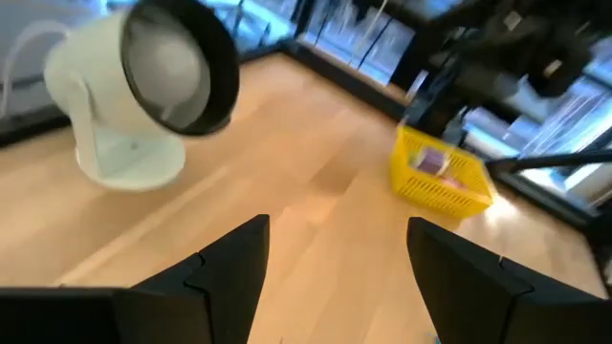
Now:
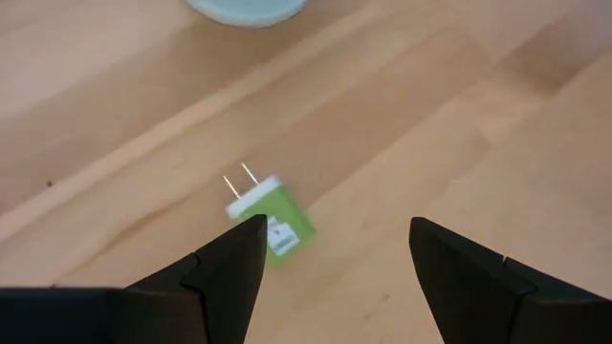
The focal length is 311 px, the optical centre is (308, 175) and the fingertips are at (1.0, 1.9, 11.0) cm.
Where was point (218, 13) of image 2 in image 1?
[121, 186]
